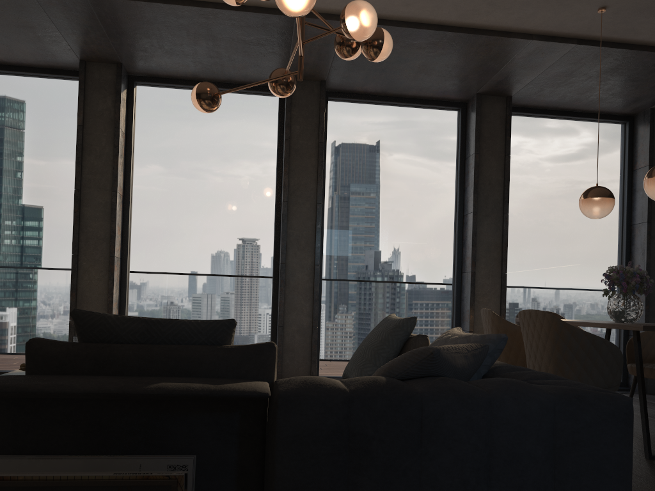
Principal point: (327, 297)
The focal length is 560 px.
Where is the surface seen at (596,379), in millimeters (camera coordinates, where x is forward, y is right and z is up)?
(3131, 1491, -456)

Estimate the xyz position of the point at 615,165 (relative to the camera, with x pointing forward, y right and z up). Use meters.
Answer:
(6.21, 3.16, 1.45)

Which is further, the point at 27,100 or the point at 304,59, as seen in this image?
the point at 27,100

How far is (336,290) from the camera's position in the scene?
5.80 metres

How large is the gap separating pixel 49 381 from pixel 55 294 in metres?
4.28

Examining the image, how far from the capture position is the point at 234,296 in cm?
567

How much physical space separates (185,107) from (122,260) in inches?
64.5

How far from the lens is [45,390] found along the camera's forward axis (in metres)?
1.52

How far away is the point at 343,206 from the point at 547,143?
235 centimetres

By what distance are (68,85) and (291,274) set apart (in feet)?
9.31

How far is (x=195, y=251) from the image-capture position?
562 centimetres

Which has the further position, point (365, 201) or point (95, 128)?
point (365, 201)

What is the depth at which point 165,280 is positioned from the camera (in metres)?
5.58

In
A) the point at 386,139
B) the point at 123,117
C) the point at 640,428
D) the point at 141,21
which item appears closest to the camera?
the point at 640,428

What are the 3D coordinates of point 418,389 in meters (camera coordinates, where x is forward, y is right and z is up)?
(1.69, 0.27, -0.28)

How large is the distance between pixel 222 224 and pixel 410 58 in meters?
2.36

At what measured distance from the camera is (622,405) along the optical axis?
5.65 feet

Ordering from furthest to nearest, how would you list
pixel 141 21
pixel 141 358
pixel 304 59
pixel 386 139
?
pixel 386 139, pixel 304 59, pixel 141 21, pixel 141 358

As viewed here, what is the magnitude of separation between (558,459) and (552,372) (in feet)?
5.26

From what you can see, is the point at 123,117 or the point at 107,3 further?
the point at 123,117

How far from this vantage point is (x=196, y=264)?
18.4ft

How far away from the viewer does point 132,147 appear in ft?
18.1

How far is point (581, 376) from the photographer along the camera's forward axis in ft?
10.3
